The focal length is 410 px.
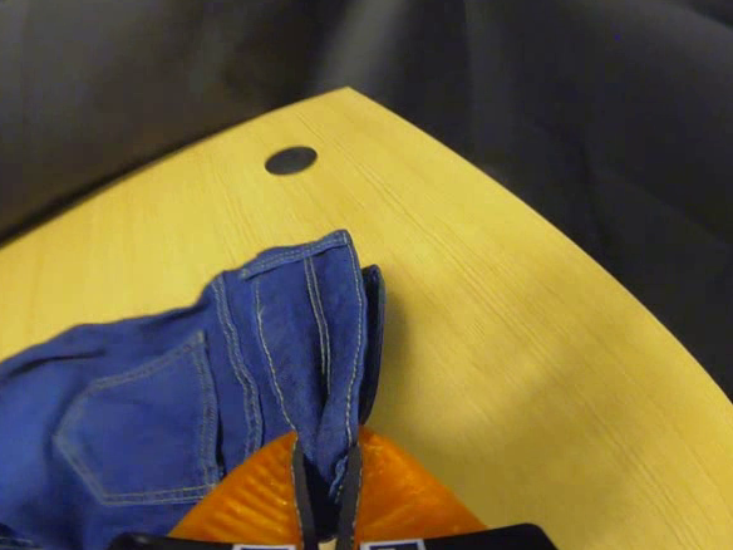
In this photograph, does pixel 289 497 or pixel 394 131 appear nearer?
pixel 289 497

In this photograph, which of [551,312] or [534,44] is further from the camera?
[534,44]

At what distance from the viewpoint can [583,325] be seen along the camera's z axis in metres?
0.236

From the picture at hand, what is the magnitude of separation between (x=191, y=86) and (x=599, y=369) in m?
0.490

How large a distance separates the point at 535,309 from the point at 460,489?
13.6 cm

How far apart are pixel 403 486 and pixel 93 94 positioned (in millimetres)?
458

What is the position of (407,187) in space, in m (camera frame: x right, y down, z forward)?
(0.037, -0.086, 0.343)

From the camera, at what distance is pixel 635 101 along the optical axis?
1.300 feet

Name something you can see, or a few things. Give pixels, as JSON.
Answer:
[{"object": "waistband", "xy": [306, 329]}]

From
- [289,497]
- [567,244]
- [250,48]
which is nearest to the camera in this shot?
[289,497]

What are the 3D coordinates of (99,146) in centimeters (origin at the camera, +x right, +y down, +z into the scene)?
(-29.9, -16.6, 36.2)

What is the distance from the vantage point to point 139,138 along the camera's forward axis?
0.390 m

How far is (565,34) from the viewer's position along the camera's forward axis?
393 mm

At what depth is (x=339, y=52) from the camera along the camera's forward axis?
0.468 meters

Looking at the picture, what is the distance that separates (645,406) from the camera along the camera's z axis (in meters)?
0.191

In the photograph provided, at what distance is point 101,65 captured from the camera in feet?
0.954

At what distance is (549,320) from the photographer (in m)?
0.242
